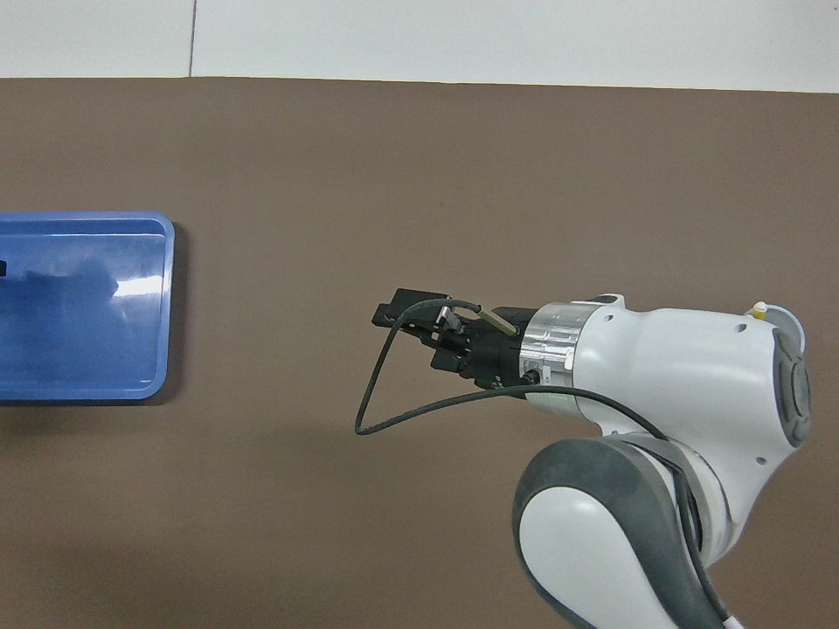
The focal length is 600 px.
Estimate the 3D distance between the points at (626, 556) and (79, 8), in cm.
110.8
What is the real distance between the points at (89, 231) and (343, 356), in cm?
42.2
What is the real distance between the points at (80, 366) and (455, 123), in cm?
65.8
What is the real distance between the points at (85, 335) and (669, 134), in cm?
92.3
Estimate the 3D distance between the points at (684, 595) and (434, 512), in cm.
58.0
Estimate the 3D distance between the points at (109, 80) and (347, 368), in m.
0.58
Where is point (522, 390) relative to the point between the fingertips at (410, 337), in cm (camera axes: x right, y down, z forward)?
9.5, 3.8, -12.5
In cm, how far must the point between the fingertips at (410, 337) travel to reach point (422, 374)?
27.4
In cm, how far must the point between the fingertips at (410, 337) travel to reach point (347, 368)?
28.9
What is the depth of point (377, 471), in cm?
84.9
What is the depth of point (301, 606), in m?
0.82
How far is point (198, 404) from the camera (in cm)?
85.5
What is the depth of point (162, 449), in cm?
84.5
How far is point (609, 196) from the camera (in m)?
0.92
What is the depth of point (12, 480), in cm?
83.6
